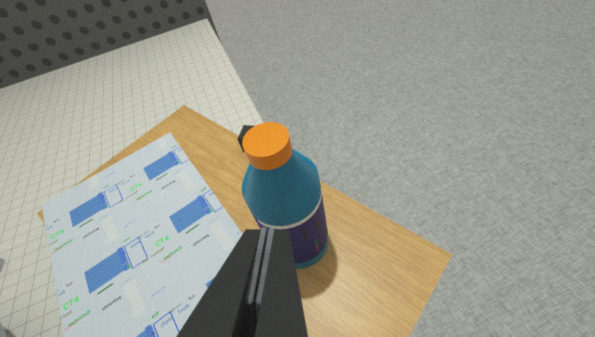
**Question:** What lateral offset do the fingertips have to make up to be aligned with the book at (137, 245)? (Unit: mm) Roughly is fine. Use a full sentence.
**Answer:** Taken left-right from the claw, the book at (137, 245) is located 149 millimetres left.

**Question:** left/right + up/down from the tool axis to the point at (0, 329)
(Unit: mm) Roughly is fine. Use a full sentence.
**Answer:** The lateral and vertical move bringing the gripper in line with the point at (0, 329) is 243 millimetres left and 162 millimetres down.

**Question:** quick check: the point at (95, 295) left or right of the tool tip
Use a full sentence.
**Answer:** In this image, the point at (95, 295) sits on the gripper's left.

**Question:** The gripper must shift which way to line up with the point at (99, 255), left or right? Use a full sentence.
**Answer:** Relative to my fingers, the point at (99, 255) is on my left.

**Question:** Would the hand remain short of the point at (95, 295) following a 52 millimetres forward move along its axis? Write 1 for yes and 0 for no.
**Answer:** 1

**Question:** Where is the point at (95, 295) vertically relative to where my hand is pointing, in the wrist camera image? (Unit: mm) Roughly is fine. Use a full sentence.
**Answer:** Measured in the wrist cam image, the point at (95, 295)'s vertical distance from the end effector's aim line is 145 millimetres down.

